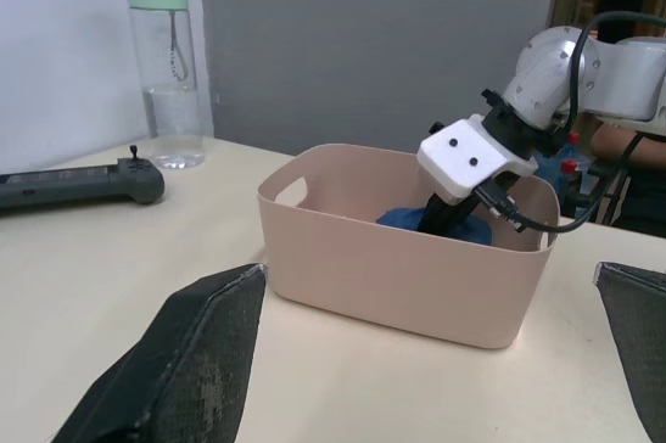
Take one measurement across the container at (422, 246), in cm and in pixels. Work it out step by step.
Real span ≈ 21.0 cm
Endpoints: (260, 203), (539, 277)
Apparent span = √((539 − 260)² + (277 − 203)²) = 289 px
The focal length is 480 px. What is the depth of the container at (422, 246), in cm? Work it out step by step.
Distance from the camera = focal length × real span / apparent span = 480 × 21.0 / 289 = 34.9 cm
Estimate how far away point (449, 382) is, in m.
0.340
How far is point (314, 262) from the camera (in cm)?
37.2
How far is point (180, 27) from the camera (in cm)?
61.5
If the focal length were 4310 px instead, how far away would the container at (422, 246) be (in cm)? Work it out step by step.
Distance from the camera = focal length × real span / apparent span = 4310 × 21.0 / 289 = 313.2 cm
